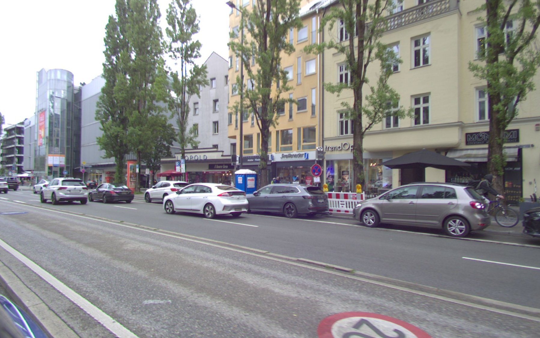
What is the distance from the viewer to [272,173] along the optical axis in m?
28.6

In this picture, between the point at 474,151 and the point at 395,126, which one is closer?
the point at 474,151

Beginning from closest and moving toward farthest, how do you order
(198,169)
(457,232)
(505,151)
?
(457,232)
(505,151)
(198,169)

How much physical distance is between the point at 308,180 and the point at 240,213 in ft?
52.0

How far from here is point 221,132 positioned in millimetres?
43129

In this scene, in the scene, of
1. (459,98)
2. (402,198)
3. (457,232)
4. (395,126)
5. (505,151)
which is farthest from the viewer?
(395,126)

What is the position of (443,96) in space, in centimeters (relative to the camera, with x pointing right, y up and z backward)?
(1062, 432, -1872)

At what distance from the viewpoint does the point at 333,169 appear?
2452 cm

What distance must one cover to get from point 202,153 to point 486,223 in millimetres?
35925

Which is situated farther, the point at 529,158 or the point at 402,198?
the point at 529,158

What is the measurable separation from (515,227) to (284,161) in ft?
62.3

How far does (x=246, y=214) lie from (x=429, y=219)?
22.0ft

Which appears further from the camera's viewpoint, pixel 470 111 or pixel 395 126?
pixel 395 126

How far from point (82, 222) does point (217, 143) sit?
34705 mm

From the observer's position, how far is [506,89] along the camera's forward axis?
11.3 m

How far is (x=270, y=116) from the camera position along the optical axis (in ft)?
64.7

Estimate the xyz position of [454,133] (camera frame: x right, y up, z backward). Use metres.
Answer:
(11.02, 2.03, -18.26)

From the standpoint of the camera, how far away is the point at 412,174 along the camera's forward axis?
21084mm

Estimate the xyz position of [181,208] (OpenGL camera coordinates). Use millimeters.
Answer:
(-3937, -1706, -13069)

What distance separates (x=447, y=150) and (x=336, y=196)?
1004 centimetres

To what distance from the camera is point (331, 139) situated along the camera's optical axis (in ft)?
80.4

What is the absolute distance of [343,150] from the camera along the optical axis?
2393 cm

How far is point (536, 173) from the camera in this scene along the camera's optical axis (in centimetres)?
1656
